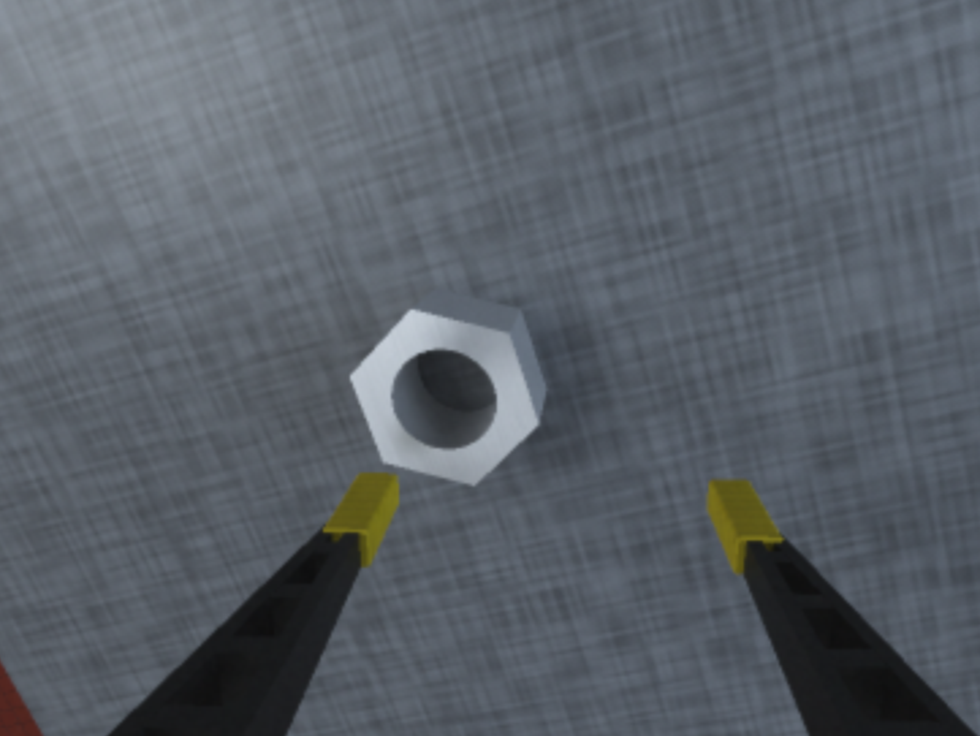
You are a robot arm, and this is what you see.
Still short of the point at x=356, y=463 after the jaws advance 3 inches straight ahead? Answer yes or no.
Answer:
no
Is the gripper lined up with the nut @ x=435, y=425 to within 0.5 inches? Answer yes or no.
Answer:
no
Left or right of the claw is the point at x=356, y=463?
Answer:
left
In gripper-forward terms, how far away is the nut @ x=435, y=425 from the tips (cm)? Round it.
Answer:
approx. 2 centimeters
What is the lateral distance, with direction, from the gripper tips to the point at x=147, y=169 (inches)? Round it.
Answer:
left 4 inches
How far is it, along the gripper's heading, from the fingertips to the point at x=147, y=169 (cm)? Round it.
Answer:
approx. 4 centimeters
